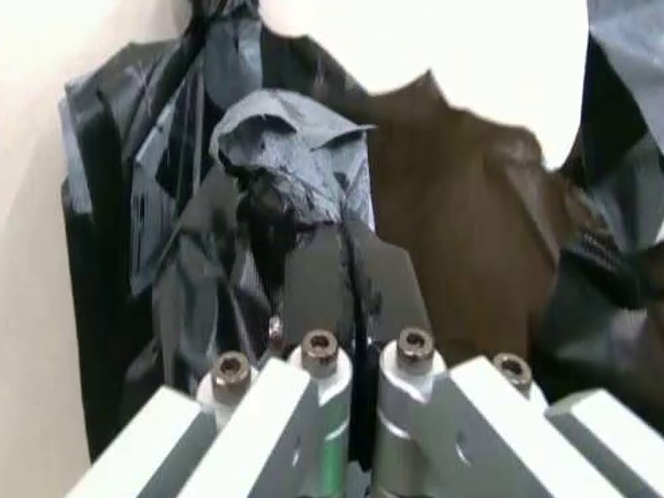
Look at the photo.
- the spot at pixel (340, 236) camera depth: 12.3 cm
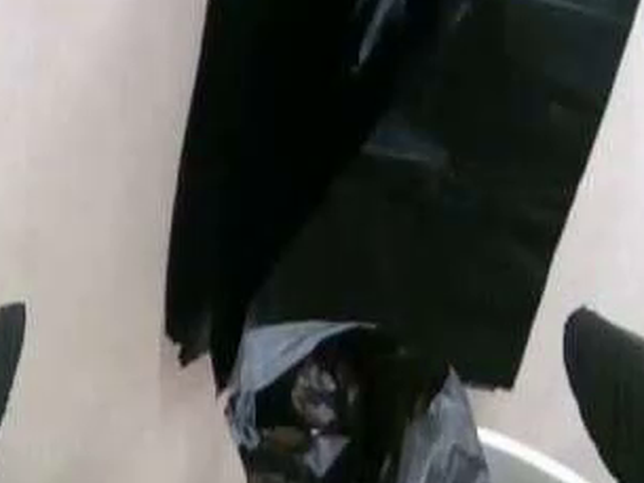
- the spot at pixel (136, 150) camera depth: 52.0 cm
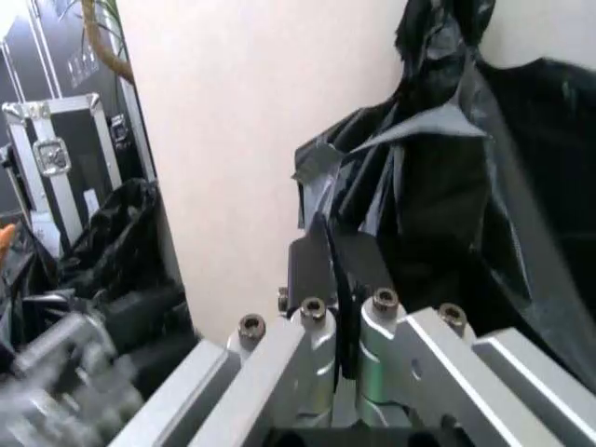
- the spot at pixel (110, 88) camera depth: 131.1 cm
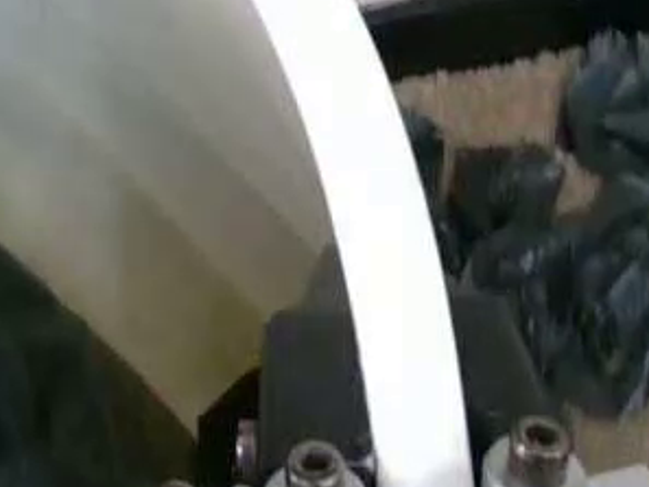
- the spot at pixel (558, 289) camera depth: 39.3 cm
